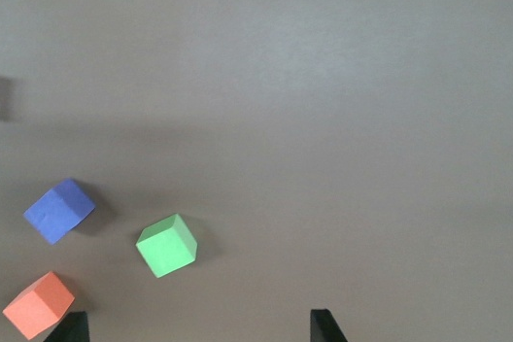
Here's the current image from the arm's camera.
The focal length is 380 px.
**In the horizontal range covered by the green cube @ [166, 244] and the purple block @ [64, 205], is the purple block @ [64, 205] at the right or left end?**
left

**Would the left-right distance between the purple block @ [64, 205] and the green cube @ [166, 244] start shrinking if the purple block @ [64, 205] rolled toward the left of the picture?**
no

